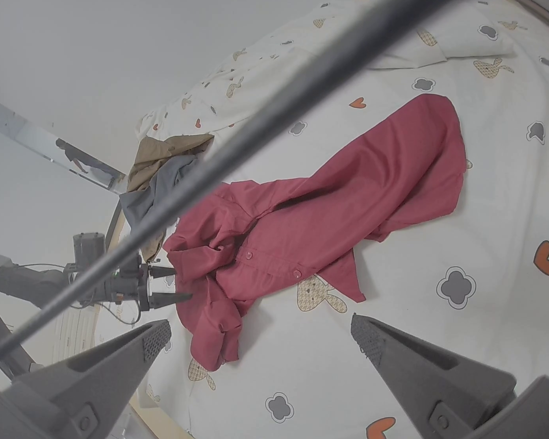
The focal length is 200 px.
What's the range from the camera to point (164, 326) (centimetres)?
8.1 cm
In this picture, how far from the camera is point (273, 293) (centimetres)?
32.2 cm
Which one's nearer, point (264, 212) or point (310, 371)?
Point (310, 371)
